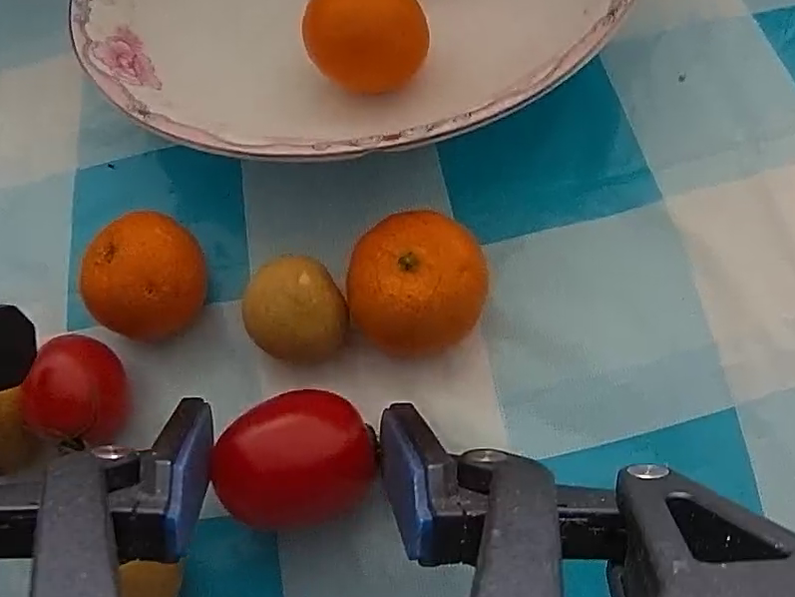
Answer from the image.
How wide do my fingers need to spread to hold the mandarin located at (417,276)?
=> roughly 0.032 m
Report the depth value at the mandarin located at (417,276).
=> roughly 0.160 m
